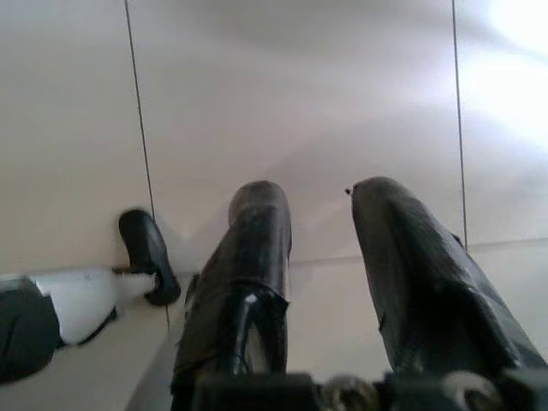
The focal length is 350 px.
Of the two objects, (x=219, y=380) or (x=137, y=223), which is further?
(x=137, y=223)

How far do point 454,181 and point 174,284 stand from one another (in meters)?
0.59

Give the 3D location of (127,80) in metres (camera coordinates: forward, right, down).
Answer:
(0.606, -0.259, -0.214)

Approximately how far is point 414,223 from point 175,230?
2.019 feet

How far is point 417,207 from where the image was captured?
0.248 ft

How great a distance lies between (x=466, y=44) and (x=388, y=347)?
2.639 ft

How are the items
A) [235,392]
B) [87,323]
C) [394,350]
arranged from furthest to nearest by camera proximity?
[87,323] → [394,350] → [235,392]

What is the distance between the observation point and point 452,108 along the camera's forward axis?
691mm

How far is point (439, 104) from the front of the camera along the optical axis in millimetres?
688

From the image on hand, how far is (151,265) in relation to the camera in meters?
0.57

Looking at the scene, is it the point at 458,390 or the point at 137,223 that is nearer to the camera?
the point at 458,390

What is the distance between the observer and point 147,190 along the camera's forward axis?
625 mm

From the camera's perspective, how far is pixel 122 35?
0.60 m

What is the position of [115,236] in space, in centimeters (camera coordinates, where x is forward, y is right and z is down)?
(62.6, -28.9, 6.5)

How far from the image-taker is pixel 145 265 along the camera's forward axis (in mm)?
564

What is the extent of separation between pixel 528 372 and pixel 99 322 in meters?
0.42

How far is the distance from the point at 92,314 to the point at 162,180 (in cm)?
31.6

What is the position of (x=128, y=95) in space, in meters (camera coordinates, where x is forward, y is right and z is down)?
(0.607, -0.258, -0.187)

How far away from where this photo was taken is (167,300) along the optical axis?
583 mm

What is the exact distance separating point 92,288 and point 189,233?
281 mm

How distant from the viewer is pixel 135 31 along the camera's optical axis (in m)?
0.61

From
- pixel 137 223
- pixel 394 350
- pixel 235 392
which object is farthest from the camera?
pixel 137 223
